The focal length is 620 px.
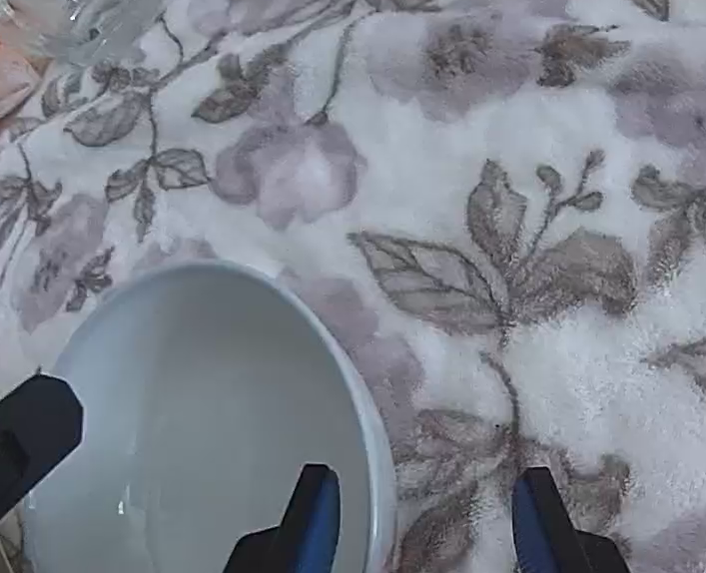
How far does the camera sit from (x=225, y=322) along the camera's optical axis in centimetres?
15.7

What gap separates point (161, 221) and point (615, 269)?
174 millimetres

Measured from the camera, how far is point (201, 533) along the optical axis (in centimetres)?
16.0

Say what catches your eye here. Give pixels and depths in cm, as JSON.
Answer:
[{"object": "pale blue-white bowl", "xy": [209, 417], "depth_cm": 16.7}]

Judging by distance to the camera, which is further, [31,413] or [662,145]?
[662,145]

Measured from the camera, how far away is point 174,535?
0.163 meters

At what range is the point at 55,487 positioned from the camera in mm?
157

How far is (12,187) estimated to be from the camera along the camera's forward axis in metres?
0.314

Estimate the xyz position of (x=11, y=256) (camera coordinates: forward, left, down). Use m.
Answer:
(0.296, 0.186, -0.019)

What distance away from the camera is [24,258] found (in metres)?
0.288

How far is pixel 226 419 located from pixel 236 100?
13.7cm

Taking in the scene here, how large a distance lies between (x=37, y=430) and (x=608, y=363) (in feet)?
0.448

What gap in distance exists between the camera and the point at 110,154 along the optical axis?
10.80 inches

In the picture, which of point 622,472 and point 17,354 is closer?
point 622,472

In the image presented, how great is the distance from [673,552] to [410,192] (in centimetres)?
12.8

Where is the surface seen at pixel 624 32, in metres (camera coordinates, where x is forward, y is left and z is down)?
(0.171, -0.085, -0.083)

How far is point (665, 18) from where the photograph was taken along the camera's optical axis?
6.54 inches

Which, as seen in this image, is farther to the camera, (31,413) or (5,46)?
(5,46)
